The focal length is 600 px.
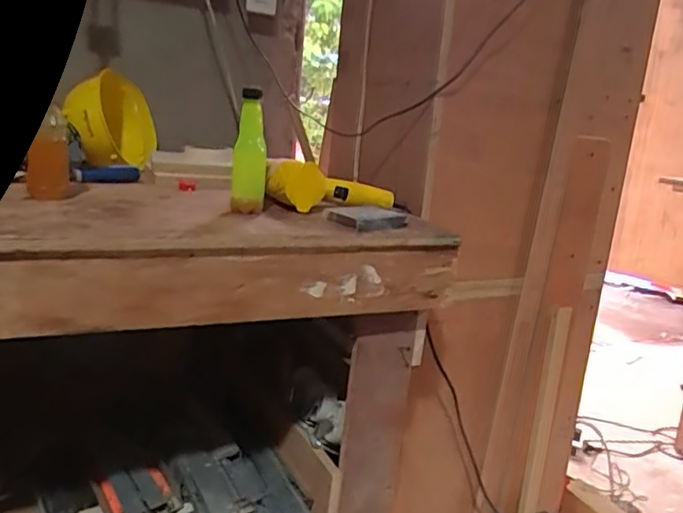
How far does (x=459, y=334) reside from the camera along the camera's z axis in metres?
1.240

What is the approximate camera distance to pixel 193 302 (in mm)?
772

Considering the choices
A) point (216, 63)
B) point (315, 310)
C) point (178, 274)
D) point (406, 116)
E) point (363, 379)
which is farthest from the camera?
point (216, 63)

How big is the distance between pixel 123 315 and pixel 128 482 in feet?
1.582

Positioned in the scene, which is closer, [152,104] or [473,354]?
[473,354]

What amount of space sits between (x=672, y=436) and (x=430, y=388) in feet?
3.913

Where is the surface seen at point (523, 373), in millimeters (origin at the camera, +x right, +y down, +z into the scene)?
(417, 268, 1376)

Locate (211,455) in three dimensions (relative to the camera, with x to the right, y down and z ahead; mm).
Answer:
(-244, 374, 1125)

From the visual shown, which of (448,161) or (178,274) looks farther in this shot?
(448,161)

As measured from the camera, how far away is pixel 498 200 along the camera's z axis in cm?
142.7

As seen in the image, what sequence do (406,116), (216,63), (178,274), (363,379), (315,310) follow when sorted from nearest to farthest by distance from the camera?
(178,274) → (315,310) → (363,379) → (406,116) → (216,63)

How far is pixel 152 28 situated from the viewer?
133.3 cm

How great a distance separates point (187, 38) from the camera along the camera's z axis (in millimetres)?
1345

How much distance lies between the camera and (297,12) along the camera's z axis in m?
1.475

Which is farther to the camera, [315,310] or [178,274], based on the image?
[315,310]

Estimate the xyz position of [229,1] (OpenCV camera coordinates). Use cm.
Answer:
(-24.4, -55.3, 130.6)

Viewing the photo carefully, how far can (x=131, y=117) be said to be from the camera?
1.365 metres

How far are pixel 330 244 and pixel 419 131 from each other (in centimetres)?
45.6

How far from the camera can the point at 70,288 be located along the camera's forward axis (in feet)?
2.344

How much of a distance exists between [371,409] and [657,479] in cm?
122.0

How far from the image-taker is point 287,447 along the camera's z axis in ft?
3.849

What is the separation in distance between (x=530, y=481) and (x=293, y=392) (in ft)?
2.203

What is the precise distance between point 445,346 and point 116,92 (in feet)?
2.967
